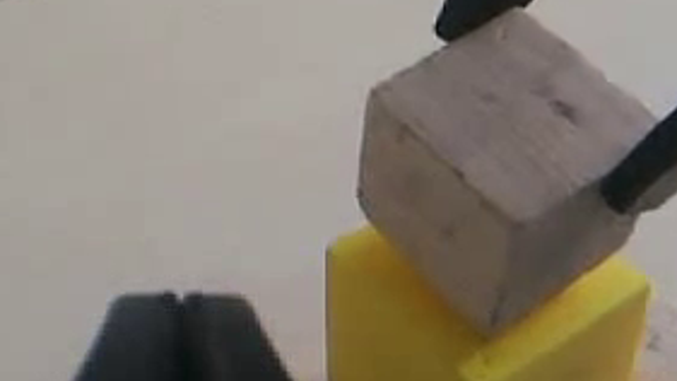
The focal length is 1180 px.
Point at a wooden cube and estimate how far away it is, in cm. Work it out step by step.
Pixel: (490, 143)
Opposite edges: (412, 67), (599, 259)
Size in the image = sqrt((599 - 412)^2 + (259 - 67)^2) = 268 px
Real size: about 6.6 cm
Distance = focal length * real size / size in the image = 1180 * 6.6 / 268 = 29.1 cm
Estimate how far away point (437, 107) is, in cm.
29.6
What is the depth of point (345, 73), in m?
0.62
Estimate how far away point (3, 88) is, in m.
0.64
